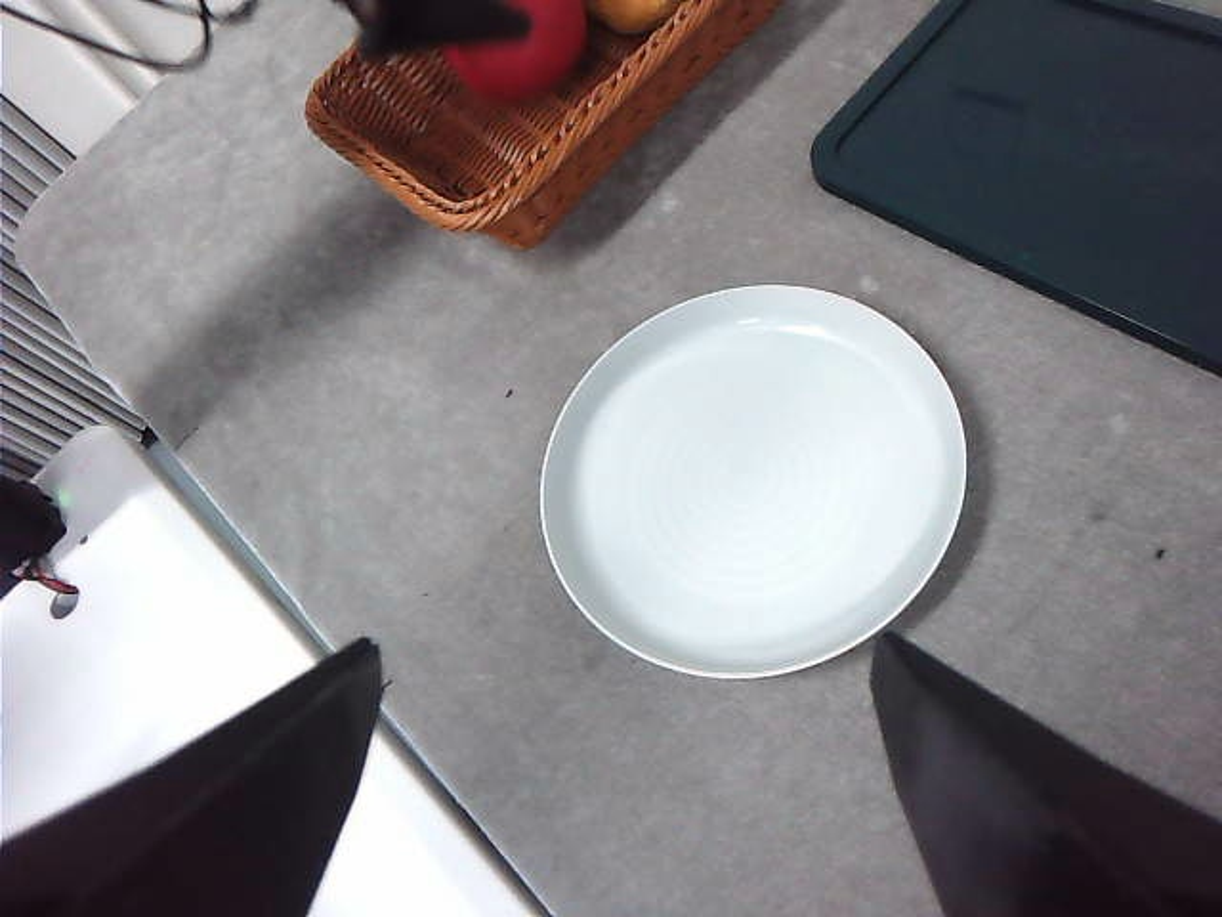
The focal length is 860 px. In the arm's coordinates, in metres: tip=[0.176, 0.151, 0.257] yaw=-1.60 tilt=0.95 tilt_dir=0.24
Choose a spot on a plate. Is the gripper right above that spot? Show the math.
Plate: pixel (755, 480)
Where the gripper would land: (848, 848)
Gap right in the image ≈ -0.020 m
Gap up in the image ≈ 0.148 m
Image right, in the arm's axes = (cos(yaw), sin(yaw)) = (cos(-1.60), sin(-1.60)) = (-0.029, -1.000)
Image up, in the arm's axes = (-sin(yaw), cos(yaw)) = (1.000, -0.029)
Move = gap right · image right + gap up · image up = -0.020 · (-0.029, -1.000) + 0.148 · (1.000, -0.029) = (0.149, 0.016) m
New position = tip + move = (0.176, 0.151) + (0.149, 0.016) = (0.325, 0.167) m
Length of the move = √(0.149² + 0.016²) = 0.150 m
Lined up (within 0.02 m)? 0.150 ≥ 0.02, so no
